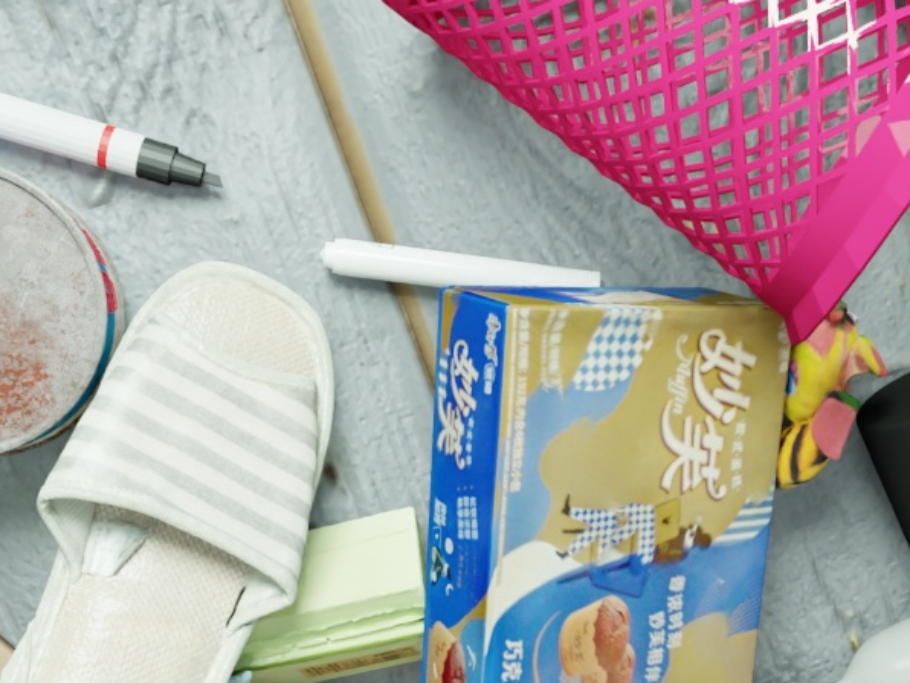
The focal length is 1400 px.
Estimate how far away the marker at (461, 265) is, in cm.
66.7
